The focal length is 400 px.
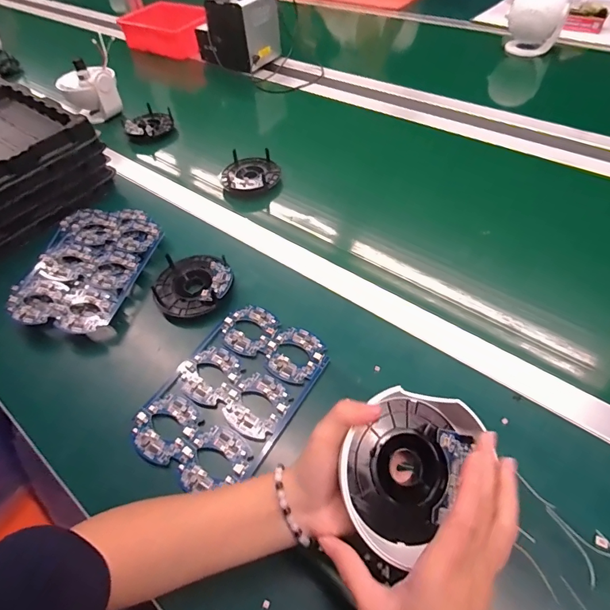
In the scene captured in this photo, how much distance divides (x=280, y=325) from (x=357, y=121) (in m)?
0.763

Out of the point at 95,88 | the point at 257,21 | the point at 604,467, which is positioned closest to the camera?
the point at 604,467

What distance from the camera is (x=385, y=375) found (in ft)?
1.423

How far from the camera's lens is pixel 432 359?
44.4 cm

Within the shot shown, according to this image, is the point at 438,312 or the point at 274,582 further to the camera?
the point at 438,312

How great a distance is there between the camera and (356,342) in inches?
18.29

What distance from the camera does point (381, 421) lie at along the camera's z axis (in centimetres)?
31.1

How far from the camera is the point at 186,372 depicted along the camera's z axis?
1.436ft

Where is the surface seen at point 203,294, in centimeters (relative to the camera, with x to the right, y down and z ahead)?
(-12.5, -1.4, 48.2)

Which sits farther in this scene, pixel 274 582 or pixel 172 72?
pixel 172 72

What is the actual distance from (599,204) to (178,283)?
83.6 centimetres

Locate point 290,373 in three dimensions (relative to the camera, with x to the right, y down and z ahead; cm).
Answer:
(-1.7, 7.5, 43.3)

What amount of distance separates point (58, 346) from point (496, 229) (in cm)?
95.7

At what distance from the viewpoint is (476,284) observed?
3.445ft

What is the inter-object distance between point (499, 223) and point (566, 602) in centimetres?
83.7

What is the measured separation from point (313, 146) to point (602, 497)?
3.216 ft

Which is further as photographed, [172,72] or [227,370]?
[172,72]

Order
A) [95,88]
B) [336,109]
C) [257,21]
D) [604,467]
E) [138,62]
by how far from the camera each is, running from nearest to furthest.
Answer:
[604,467], [95,88], [257,21], [336,109], [138,62]

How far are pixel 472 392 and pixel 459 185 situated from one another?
733mm

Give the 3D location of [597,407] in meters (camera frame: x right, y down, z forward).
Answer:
(0.282, 0.099, 0.396)

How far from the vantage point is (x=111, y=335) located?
0.499 metres

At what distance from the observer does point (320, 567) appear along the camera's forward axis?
32.7 cm

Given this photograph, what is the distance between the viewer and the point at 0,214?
548mm
